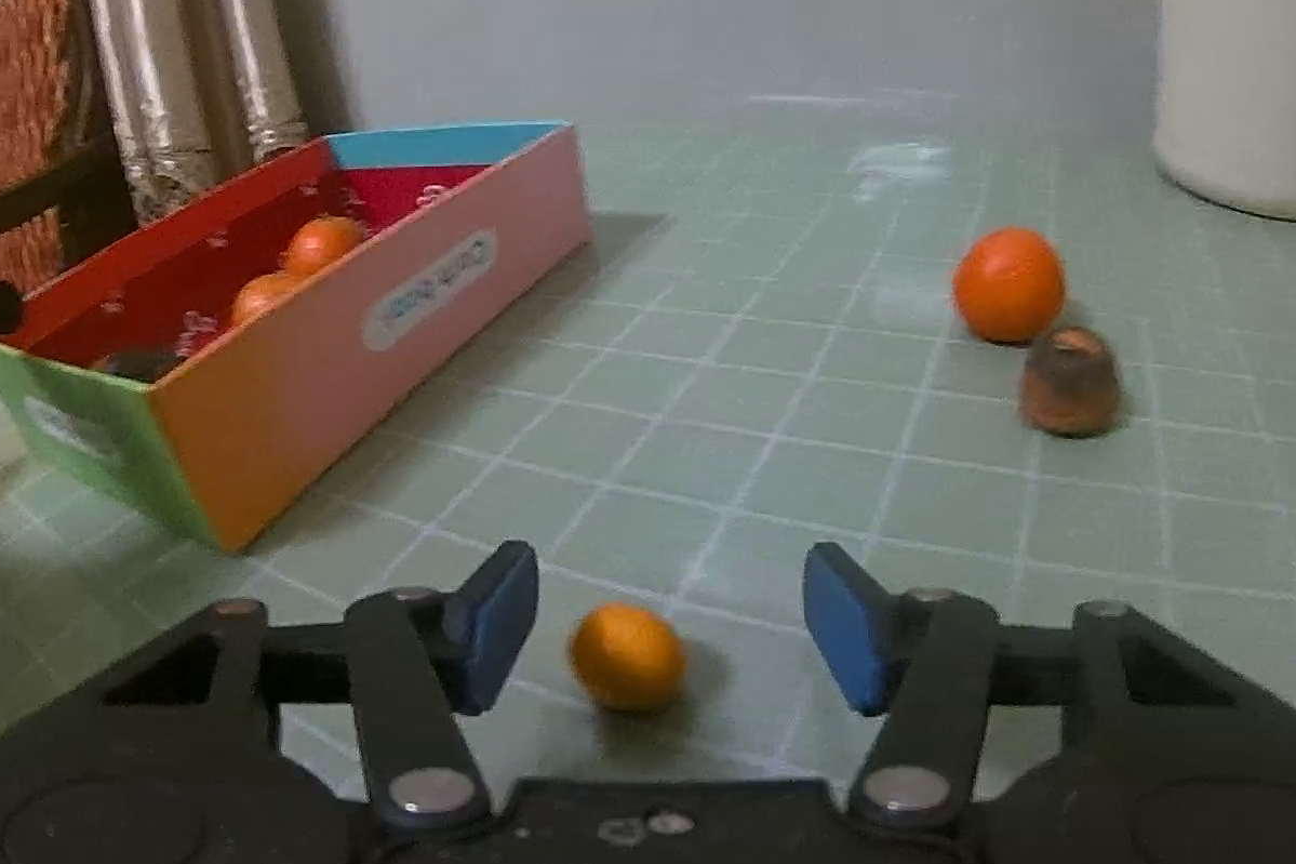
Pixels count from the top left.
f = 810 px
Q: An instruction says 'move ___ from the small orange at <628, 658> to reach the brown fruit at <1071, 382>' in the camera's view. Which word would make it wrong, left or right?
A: Left
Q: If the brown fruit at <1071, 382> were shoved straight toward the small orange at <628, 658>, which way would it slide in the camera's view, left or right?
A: Left
